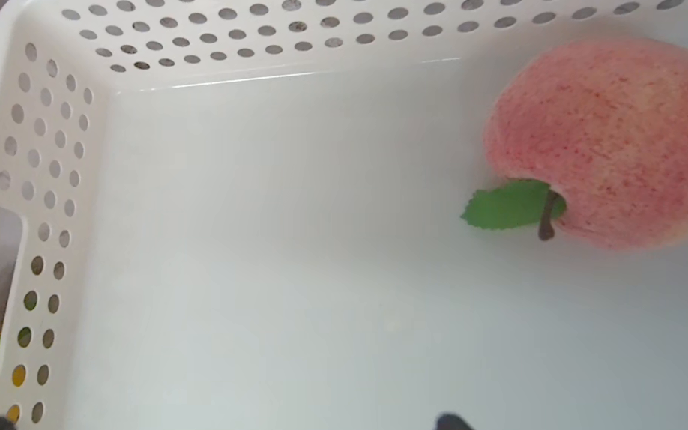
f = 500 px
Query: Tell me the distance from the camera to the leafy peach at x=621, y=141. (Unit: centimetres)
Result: 17.4
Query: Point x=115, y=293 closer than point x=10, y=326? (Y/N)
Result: N
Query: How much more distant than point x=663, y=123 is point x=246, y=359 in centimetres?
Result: 5.9
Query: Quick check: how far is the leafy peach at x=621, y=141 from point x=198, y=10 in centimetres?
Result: 16.1
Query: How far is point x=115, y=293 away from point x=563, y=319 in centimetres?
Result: 19.7
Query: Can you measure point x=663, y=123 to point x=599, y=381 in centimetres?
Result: 9.6
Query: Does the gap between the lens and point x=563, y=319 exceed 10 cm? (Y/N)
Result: Y
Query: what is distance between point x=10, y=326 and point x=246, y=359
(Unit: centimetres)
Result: 10.4
